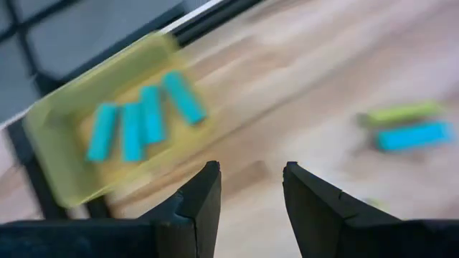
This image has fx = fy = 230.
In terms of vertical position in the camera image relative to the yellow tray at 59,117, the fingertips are further down.
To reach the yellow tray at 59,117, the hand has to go left.
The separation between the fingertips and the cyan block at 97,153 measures 26 cm.
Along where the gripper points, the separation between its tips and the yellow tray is 18 cm.
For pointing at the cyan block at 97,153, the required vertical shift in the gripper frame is down.
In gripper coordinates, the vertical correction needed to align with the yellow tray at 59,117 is 3 cm down.
